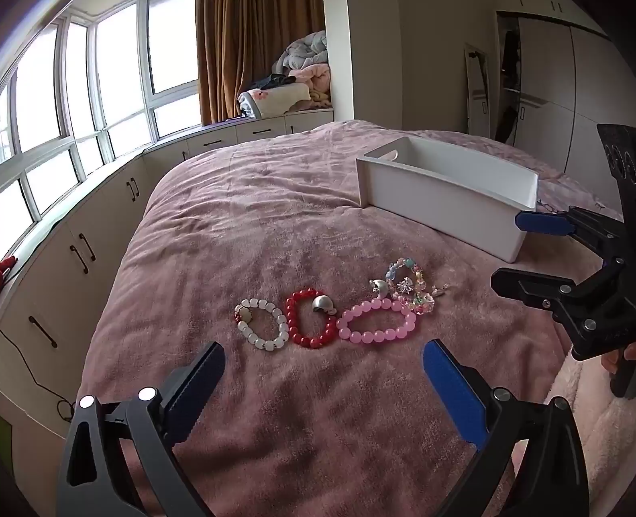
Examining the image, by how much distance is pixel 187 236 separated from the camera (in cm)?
37.6

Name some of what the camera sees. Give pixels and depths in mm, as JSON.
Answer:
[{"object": "empty white box", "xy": [448, 197], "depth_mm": 314}]

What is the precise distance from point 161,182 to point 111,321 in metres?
0.611

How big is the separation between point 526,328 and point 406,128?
187.0 centimetres

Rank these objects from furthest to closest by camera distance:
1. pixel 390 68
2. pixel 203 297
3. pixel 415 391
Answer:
pixel 390 68
pixel 203 297
pixel 415 391

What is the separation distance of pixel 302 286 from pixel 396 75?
1715 millimetres

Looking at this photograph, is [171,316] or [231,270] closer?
[171,316]

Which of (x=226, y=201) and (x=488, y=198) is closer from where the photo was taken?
(x=488, y=198)

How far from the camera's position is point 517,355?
18.6 centimetres

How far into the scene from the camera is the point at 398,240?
348mm

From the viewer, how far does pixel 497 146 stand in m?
0.962

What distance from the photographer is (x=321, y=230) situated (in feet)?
1.221

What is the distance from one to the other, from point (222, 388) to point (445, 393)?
191 millimetres

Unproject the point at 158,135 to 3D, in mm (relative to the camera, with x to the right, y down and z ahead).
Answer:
(-1498, -1190, 1762)

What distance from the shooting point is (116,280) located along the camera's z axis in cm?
33.9

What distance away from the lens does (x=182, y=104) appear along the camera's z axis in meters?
1.690

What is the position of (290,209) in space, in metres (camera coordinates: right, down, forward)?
(-0.049, -0.088, 0.430)

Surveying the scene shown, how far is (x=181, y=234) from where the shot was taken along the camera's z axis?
0.395m
